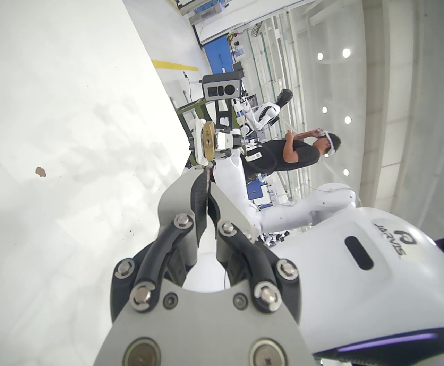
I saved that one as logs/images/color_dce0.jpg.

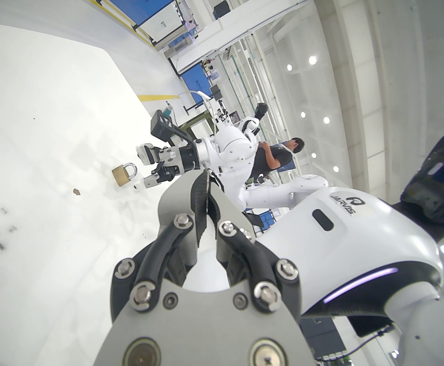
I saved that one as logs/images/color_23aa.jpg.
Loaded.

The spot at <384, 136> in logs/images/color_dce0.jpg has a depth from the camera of 3566 millimeters.
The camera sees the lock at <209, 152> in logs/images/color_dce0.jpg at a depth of 212 millimeters.
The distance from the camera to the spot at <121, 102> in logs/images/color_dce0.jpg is 394 millimeters.
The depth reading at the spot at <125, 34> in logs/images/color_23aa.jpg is 2804 millimeters.
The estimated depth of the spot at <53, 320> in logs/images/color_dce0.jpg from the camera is 175 millimeters.
